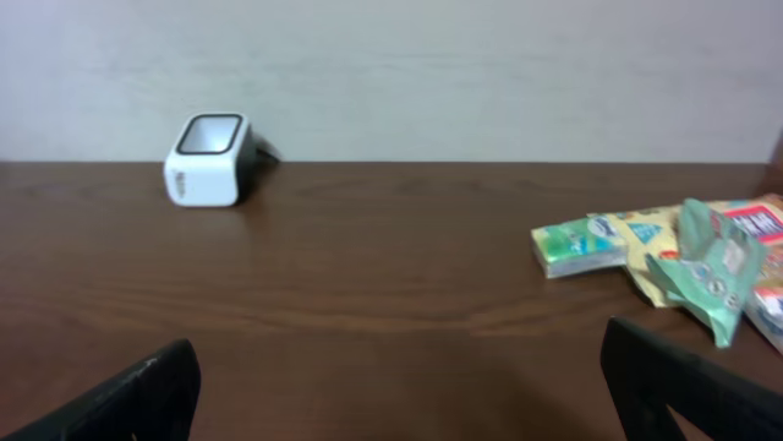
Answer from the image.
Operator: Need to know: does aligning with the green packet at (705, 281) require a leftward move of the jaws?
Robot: Nope.
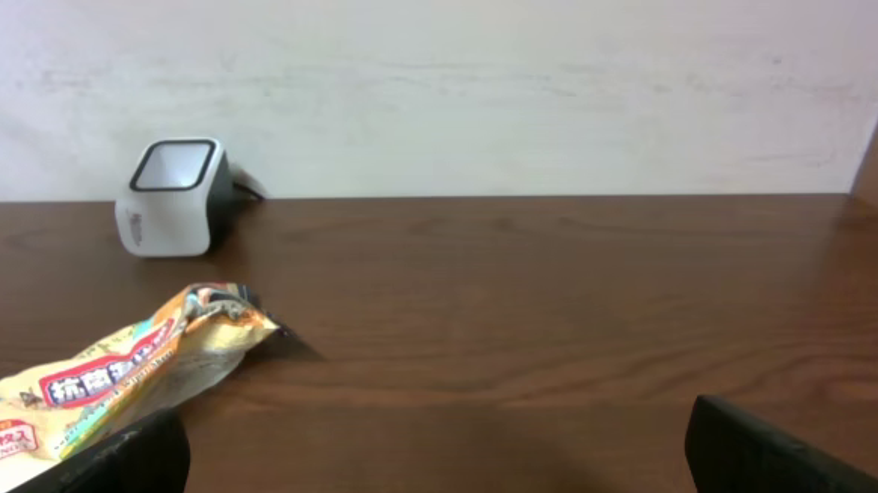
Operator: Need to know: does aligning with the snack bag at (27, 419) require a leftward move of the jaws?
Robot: Yep.
